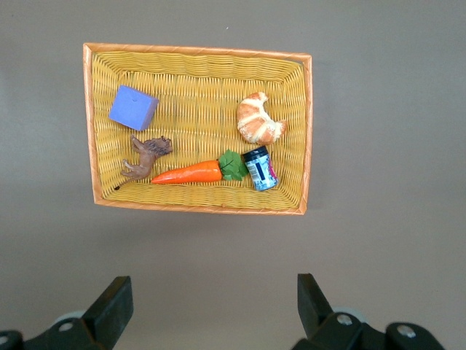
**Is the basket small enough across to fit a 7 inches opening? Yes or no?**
No

